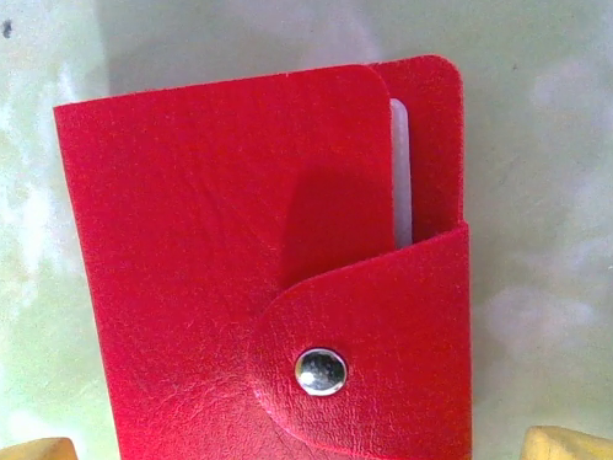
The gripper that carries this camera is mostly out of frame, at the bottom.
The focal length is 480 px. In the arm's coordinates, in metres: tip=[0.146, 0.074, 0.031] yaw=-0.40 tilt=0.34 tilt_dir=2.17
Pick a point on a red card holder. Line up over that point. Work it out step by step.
Red card holder: at (232, 201)
Where the gripper would land: (298, 456)
Offset right in the picture ≈ -0.010 m
Offset up in the picture ≈ 0.050 m
Picture right, in the arm's axes = (cos(yaw), sin(yaw)) = (cos(-0.40), sin(-0.40)) = (0.921, -0.389)
Picture up, in the arm's axes = (-sin(yaw), cos(yaw)) = (0.389, 0.921)
Move = offset right × picture right + offset up × picture up = -0.010 × (0.921, -0.389) + 0.050 × (0.389, 0.921) = (0.010, 0.050) m
Goal = tip + move = (0.146, 0.074) + (0.010, 0.050) = (0.156, 0.124) m
Length of the move = √(0.010² + 0.050²) = 0.051 m
Lined up before moving (within 0.02 m)? 0.051 ≥ 0.02, so no
